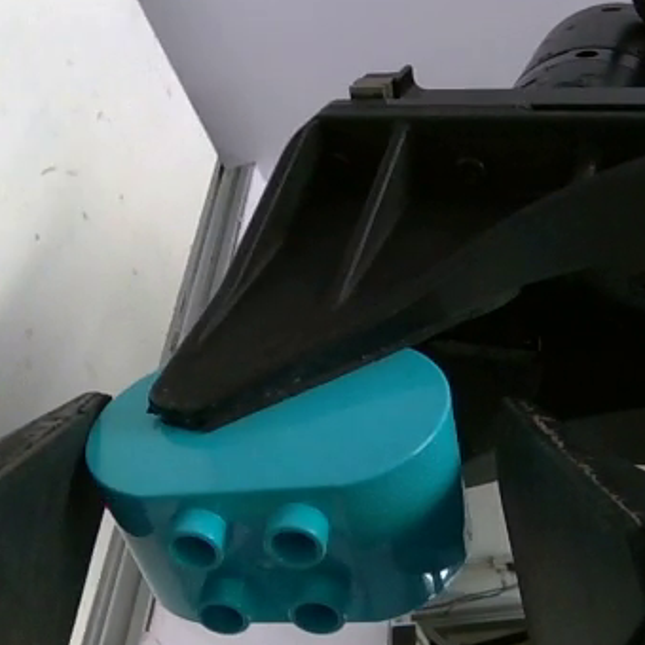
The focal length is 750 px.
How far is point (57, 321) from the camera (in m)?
0.401
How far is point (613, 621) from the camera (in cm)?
8.4
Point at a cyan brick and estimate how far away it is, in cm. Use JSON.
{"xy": [306, 482], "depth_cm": 10.9}
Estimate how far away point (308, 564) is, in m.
0.110
